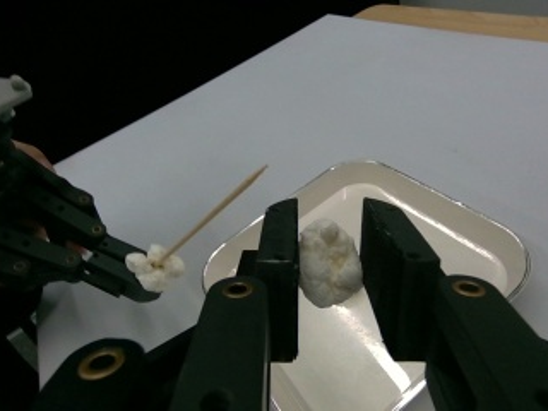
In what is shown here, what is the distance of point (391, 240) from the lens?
7.9cm

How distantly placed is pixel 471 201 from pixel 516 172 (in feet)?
0.13

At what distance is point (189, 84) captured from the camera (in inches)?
41.98

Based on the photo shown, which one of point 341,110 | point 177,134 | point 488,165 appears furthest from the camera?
point 177,134

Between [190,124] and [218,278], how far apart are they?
267mm

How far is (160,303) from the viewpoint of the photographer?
0.869 ft

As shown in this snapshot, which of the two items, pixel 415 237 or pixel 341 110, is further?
pixel 341 110

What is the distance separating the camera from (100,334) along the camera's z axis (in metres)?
0.26

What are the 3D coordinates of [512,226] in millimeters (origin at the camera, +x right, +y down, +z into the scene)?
(142, 13, 211)

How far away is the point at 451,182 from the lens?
0.829ft

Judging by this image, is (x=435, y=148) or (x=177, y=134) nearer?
(x=435, y=148)

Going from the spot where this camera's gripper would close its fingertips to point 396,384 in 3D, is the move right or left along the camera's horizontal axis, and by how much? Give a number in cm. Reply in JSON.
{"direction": "right", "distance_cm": 4.1}

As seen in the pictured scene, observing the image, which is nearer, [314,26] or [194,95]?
[194,95]

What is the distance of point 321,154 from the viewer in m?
0.33

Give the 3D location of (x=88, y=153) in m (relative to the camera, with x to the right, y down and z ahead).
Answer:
(-0.238, -0.067, 0.494)

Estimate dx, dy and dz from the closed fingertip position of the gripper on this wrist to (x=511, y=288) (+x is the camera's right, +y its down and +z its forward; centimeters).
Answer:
(10.2, 3.5, 6.5)

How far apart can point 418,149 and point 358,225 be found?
0.09 meters

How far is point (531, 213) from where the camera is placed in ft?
0.70

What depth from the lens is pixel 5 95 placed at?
0.18m

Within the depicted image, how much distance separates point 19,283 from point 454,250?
0.771 ft

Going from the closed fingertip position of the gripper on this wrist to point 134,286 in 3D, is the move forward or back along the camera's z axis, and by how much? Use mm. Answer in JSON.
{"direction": "forward", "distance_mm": 93}

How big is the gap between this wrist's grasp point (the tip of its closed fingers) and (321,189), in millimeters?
168

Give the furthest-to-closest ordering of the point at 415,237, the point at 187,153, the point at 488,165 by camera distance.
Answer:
the point at 187,153, the point at 488,165, the point at 415,237

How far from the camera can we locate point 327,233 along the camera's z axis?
0.320 feet

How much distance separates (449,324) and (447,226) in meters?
0.18

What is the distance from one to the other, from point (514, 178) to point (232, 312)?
0.24 meters

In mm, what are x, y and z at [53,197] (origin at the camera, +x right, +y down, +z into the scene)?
(-124, -4, 218)
